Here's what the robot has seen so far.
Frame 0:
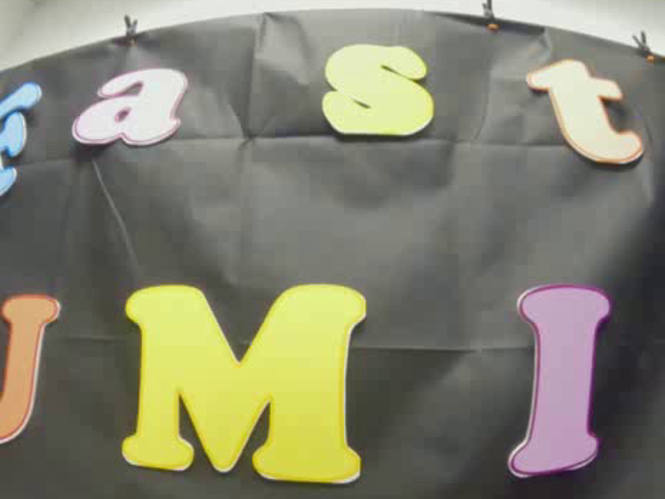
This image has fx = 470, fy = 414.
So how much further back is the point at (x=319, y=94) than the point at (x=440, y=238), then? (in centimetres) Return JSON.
{"value_cm": 14}

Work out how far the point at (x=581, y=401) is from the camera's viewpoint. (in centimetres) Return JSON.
{"value_cm": 57}

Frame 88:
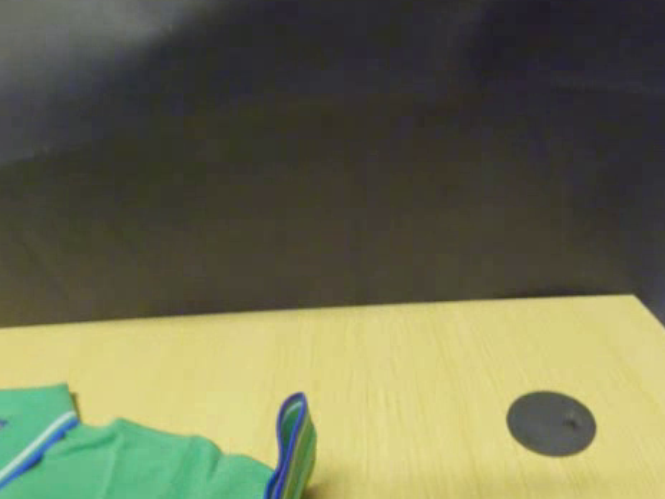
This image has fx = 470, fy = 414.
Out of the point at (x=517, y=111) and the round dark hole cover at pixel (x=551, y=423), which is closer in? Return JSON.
{"value": "round dark hole cover at pixel (x=551, y=423)"}

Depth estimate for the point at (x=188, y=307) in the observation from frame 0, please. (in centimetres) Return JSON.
{"value_cm": 65}

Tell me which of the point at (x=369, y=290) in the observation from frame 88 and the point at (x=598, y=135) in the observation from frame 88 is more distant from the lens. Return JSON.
{"value": "point at (x=369, y=290) in the observation from frame 88"}

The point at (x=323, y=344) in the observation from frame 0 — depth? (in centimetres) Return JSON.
{"value_cm": 62}

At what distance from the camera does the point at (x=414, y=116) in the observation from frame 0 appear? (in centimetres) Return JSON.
{"value_cm": 83}

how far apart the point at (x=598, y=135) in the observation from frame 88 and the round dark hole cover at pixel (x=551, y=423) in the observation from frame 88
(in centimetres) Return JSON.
{"value_cm": 21}

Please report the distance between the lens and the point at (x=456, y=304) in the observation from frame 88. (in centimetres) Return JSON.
{"value_cm": 35}

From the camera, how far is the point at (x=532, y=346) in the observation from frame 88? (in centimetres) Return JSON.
{"value_cm": 29}

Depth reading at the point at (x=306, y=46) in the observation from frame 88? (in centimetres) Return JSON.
{"value_cm": 24}

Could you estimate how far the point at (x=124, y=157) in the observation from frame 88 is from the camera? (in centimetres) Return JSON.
{"value_cm": 28}

